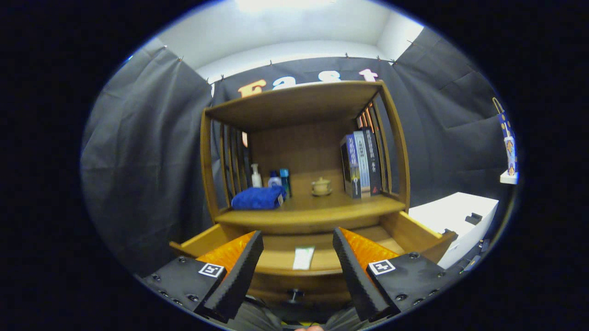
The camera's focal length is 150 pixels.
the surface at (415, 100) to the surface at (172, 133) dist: 2.467 m
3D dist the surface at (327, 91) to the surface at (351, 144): 0.232 m
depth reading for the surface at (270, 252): 0.369 m
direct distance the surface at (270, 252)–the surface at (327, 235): 0.187 m
